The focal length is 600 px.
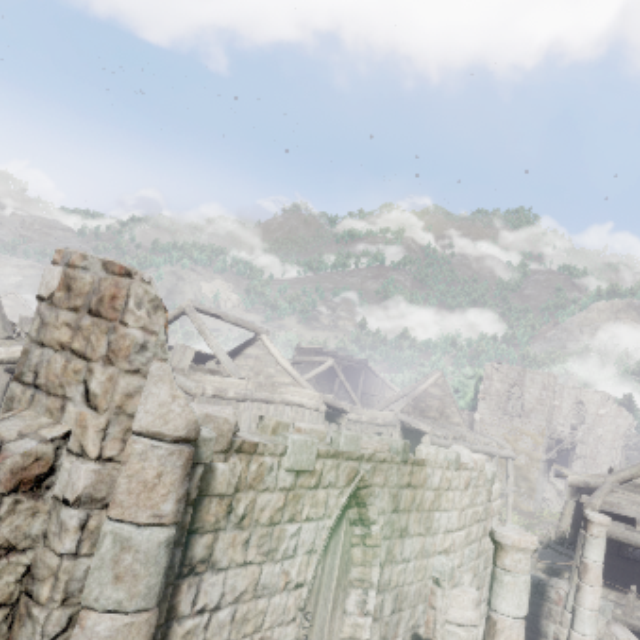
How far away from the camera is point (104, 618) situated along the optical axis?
5.08 metres

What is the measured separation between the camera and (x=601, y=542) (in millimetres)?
13186

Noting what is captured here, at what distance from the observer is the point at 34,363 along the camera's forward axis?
5.60m

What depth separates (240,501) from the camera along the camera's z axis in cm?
698

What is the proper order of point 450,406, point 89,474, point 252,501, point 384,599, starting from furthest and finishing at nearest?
point 450,406
point 384,599
point 252,501
point 89,474

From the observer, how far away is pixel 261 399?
25517mm

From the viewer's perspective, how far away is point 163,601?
584cm

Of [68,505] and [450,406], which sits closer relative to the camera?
[68,505]

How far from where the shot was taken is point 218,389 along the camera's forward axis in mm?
23704

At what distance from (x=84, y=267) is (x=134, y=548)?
94.0 inches

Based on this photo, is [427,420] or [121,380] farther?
[427,420]

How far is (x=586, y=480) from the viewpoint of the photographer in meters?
24.0

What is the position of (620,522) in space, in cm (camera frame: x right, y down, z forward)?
(994, 667, 1922)

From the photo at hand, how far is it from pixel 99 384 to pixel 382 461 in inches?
224

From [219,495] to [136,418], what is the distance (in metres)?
1.84

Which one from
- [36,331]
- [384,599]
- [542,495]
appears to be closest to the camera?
[36,331]

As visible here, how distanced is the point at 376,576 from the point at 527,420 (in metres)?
43.2

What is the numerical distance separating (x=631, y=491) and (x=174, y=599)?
17.6 m

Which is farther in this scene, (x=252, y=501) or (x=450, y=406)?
(x=450, y=406)

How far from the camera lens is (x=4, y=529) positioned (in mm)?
4847

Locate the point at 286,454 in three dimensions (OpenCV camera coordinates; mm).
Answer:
(-361, 1636, 7596)

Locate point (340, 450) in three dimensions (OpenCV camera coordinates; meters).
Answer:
(0.35, 1.84, 8.69)

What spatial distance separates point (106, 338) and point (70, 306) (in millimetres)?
594
